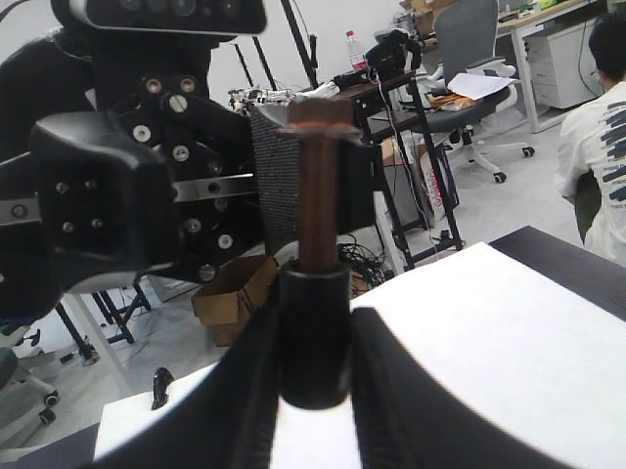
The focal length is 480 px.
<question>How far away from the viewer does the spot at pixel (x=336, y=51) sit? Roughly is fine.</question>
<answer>About 401 cm</answer>
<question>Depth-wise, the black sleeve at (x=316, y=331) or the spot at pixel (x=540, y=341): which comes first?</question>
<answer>The black sleeve at (x=316, y=331)</answer>
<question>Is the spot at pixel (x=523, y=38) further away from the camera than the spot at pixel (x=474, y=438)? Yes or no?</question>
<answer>Yes</answer>
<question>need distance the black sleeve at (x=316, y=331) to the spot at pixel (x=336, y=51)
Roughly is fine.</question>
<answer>About 414 cm</answer>
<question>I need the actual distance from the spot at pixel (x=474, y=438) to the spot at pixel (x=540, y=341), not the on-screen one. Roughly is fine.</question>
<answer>About 50 cm</answer>
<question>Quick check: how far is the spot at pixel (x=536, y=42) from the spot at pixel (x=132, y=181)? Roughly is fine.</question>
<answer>About 373 cm</answer>
